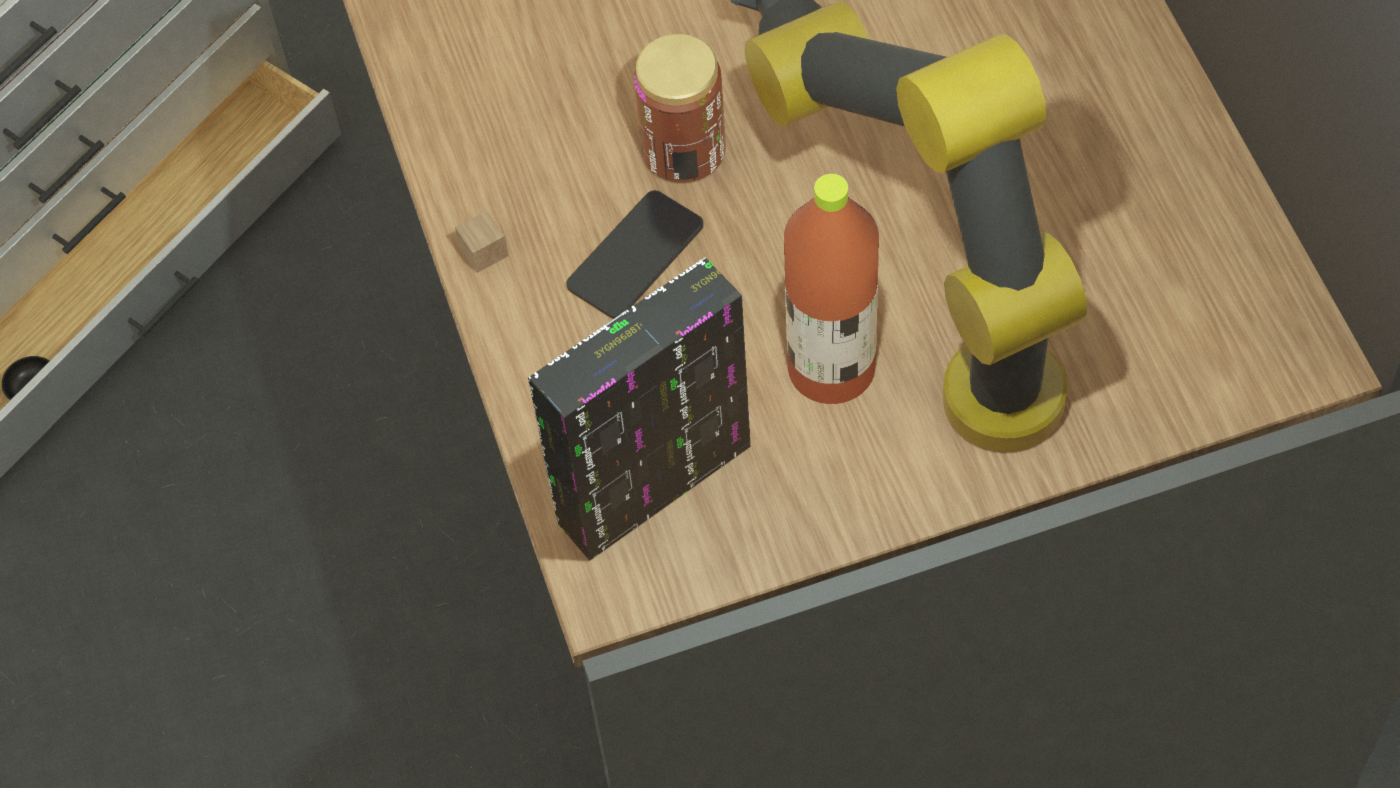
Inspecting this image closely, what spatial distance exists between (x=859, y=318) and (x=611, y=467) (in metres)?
0.278

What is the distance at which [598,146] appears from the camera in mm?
2715

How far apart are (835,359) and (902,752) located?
1.252 feet

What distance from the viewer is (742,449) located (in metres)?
2.514

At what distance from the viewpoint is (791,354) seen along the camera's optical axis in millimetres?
2509

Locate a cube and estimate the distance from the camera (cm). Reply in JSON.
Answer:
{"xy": [481, 241], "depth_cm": 261.5}

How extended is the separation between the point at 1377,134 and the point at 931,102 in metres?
0.446

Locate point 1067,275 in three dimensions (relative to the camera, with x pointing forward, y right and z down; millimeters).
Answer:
(2337, 335, -108)

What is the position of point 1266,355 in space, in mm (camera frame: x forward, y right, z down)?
(2549, 564, -38)

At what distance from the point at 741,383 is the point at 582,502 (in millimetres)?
189

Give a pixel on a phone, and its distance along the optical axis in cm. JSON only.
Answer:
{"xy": [635, 254], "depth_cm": 263.4}

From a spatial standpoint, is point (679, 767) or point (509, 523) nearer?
point (679, 767)

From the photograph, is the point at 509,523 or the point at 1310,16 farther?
the point at 509,523

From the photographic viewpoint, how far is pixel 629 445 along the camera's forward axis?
2.348 m

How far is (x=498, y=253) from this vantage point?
103.74 inches

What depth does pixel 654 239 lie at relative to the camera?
2.642m

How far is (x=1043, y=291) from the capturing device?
7.650ft

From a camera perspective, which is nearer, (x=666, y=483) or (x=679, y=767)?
(x=679, y=767)

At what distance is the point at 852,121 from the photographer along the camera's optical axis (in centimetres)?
271.7
